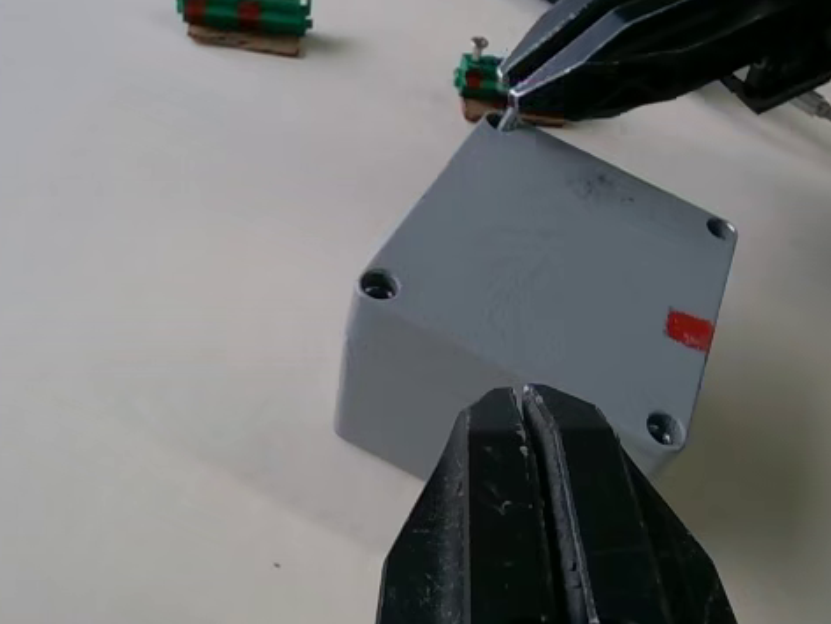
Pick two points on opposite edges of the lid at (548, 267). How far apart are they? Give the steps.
Physical size ≈ 7.2 cm
Opposite edges: (419, 202), (708, 347)
Size in pixels = √((708 − 419)² + (347 − 202)²) = 323 px
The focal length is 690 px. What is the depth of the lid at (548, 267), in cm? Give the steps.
Distance from the camera = focal length × physical size ÷ size in pixels = 690 × 7.2 ÷ 323 = 15.4 cm
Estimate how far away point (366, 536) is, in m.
0.165
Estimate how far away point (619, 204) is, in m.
0.169
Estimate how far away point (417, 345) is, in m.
0.140
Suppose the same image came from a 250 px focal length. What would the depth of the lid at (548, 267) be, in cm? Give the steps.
Distance from the camera = focal length × physical size ÷ size in pixels = 250 × 7.2 ÷ 323 = 5.6 cm
